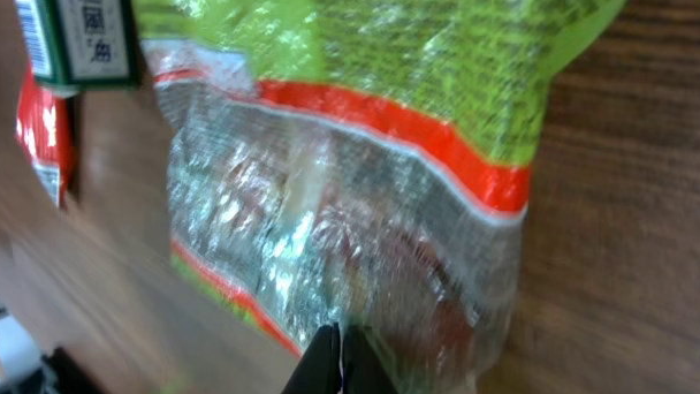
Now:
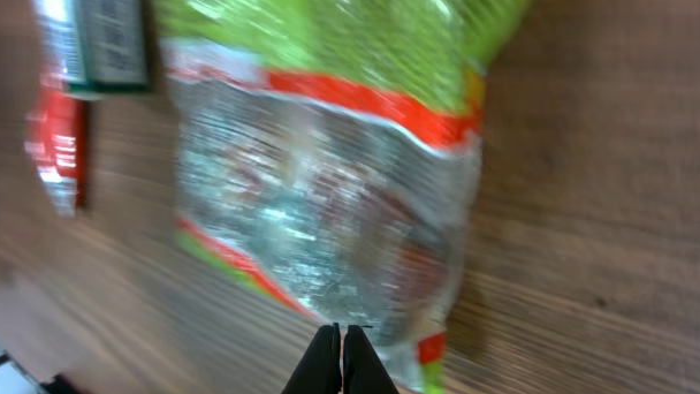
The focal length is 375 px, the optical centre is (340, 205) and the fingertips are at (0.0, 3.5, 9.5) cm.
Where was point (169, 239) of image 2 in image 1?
[162, 246]
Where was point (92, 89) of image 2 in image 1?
[61, 82]
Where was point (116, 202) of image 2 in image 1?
[107, 197]
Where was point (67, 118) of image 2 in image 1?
[50, 109]
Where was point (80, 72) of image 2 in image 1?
[44, 62]
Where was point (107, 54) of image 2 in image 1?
[82, 45]
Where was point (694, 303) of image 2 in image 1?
out of view
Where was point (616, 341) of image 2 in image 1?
out of view
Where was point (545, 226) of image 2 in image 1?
[595, 321]
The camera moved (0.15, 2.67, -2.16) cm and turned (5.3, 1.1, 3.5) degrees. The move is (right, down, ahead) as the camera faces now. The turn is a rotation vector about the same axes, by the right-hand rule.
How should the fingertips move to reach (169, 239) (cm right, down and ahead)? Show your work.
In image 1: (162, 246)
Lens distortion: small
Without the rotation = (162, 246) rotated by (-5.3, -1.1, -3.5) degrees = (154, 293)
Shift in y = 293 - 239 = 54 px
Pixels from centre = 293 - 205 = 88 px
Depth = (focal length * move down - pixels from centre * move ahead) / shift = (375 * 2.67 - 88 * (-2.16)) / 54 = (1001.25 - (-190.08)) / 54 = 1191.33 / 54 = 22.1 cm
Right of the camera = (x - centre x) * depth / focal length = (169 - 340) * 22.1 / 375 = -10.1 cm
Down from the camera = (y - centre y) * depth / focal length = (239 - 205) * 22.1 / 375 = 2.0 cm
From the fingertips = (right, down, depth) - fingertips = (-10.1, 2.0, 22.1) - (0.0, 3.5, 9.5) = (-10.1, -1.5, 12.6) cm
Between the fingers? no
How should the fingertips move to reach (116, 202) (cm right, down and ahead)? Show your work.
In image 1: (107, 197)
Lens distortion: small
Without the rotation = (107, 197) rotated by (-5.3, -1.1, -3.5) degrees = (97, 247)
Shift in y = 247 - 202 = 45 px
Pixels from centre = 247 - 205 = 42 px
Depth = (focal length * move down - pixels from centre * move ahead) / shift = (375 * 2.67 - 42 * (-2.16)) / 45 = (1001.25 - (-90.72)) / 45 = 1091.97 / 45 = 24.3 cm
Right of the camera = (x - centre x) * depth / focal length = (116 - 340) * 24.3 / 375 = -14.5 cm
Down from the camera = (y - centre y) * depth / focal length = (202 - 205) * 24.3 / 375 = -0.2 cm
From the fingertips = (right, down, depth) - fingertips = (-14.5, -0.2, 24.3) - (0.0, 3.5, 9.5) = (-14.5, -3.7, 14.8) cm
Between the fingers? no
